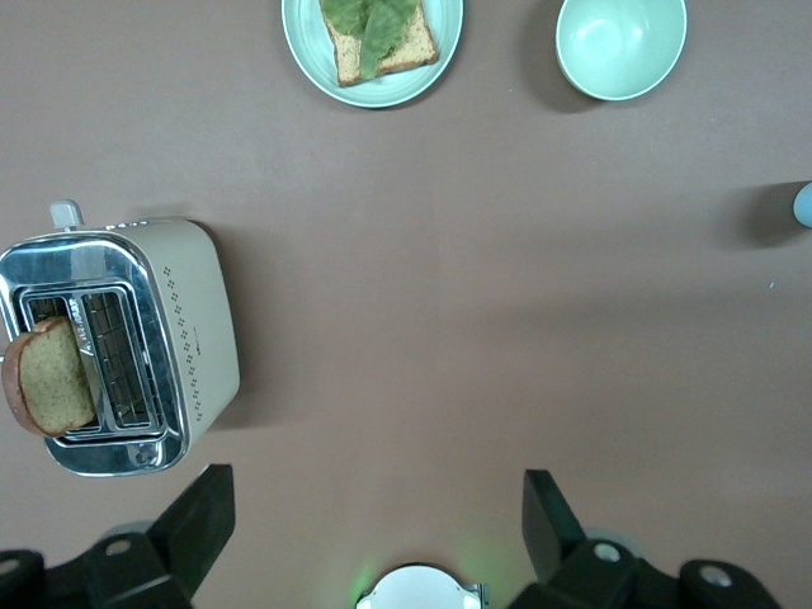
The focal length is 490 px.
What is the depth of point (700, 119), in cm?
57.9
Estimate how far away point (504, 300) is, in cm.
63.5
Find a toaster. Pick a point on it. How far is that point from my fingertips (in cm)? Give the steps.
Where the fingertips would meet: at (379, 495), depth ~ 16.4 cm
Toaster: at (140, 288), depth ~ 45.3 cm
Forward = object depth - fingertip depth = 45.3 - 16.4 = 28.9 cm
Right of the fingertips ~ -24.0 cm
Down from the fingertips ~ -8.2 cm
Straight-line distance = sqrt(forward**2 + right**2 + down**2) = sqrt(28.9**2 + (-24.0)**2 + (-8.2)**2) = 38.5 cm
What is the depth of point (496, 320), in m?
0.642
